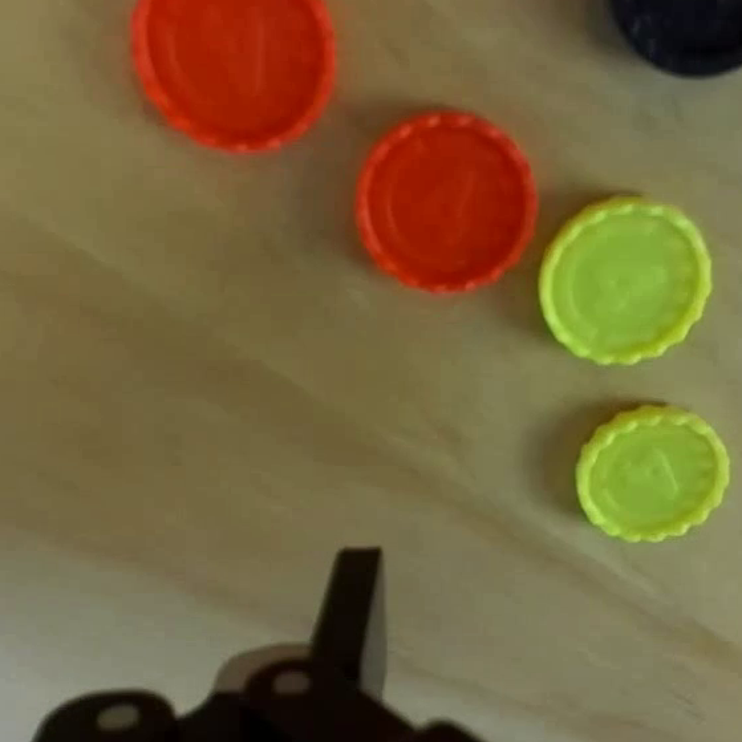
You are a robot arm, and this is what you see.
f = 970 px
the red disc camera distance (cm) = 17.2
breadth of the red disc (cm) = 3.2
